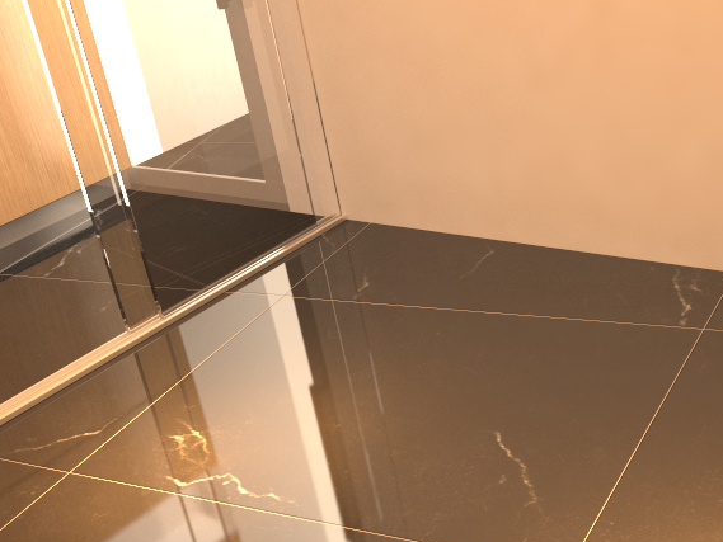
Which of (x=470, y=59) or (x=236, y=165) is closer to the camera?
(x=470, y=59)

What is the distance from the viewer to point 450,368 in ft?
9.72

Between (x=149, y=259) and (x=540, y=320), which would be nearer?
(x=540, y=320)

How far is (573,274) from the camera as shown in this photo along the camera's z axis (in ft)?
11.0

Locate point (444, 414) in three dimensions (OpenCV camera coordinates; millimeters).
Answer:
(204, 354, 2759)

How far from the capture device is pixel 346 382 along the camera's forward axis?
9.85 ft

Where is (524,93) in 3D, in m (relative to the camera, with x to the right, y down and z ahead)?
(0.48, -0.53, 3.38)

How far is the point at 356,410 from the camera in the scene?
2.85m

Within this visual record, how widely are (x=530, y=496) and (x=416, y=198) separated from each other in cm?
164

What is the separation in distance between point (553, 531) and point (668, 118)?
4.39 ft

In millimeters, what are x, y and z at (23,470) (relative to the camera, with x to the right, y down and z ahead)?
(-873, 516, 2891)

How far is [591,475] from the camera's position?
7.93 feet

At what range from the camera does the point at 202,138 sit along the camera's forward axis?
3579 millimetres

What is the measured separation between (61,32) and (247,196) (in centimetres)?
84

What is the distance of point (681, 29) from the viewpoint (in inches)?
117

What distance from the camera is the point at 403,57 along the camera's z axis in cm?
363

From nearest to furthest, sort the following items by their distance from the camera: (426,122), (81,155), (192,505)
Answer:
(192,505), (81,155), (426,122)

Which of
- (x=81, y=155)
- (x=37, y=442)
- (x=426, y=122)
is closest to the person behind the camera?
(x=37, y=442)

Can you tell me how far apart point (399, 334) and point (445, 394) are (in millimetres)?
390

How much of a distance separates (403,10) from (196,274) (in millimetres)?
1057

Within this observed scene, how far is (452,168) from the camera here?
3.68 metres

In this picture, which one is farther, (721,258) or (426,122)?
(426,122)

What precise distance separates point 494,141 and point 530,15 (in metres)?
0.43
